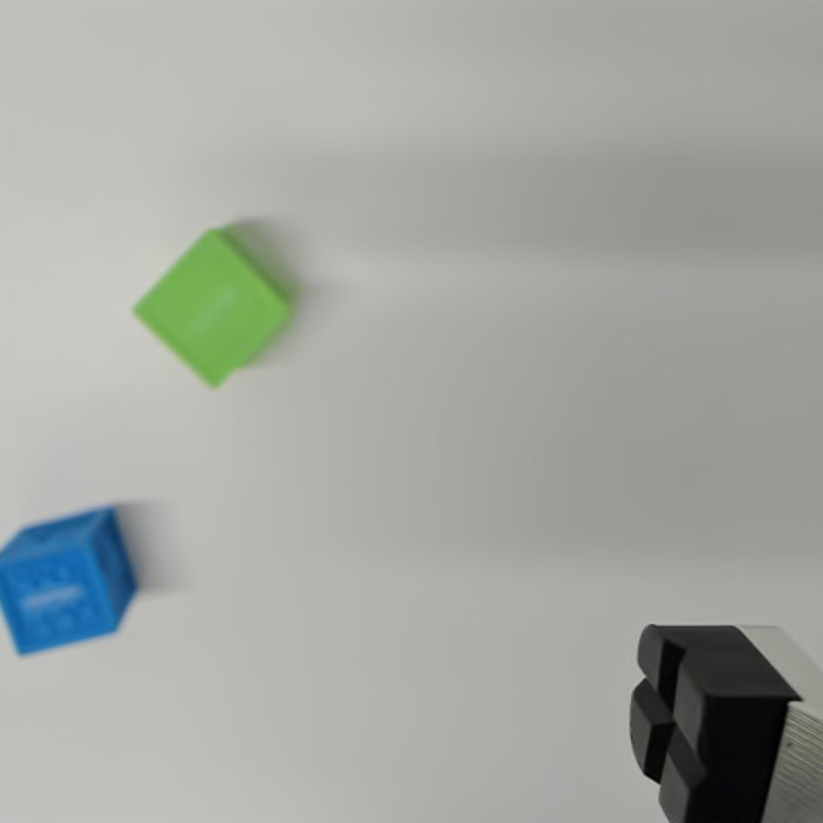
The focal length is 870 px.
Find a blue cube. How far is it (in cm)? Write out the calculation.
Position in the image: (64, 580)
Edges: (47, 521), (79, 642)
Size in the image = sqrt((79 - 47)**2 + (642 - 521)**2) = 125 px
Real size ~ 6.9 cm
Depth = focal length * real size / size in the image = 870 * 6.9 / 125 = 48.0 cm
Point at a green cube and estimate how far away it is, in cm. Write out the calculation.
Position in the image: (213, 304)
Edges: (176, 262), (263, 349)
Size in the image = sqrt((263 - 176)**2 + (349 - 262)**2) = 123 px
Real size ~ 5.7 cm
Depth = focal length * real size / size in the image = 870 * 5.7 / 123 = 40.3 cm
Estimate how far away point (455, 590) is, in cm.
49.0
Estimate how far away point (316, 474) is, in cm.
47.8
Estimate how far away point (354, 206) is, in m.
0.448
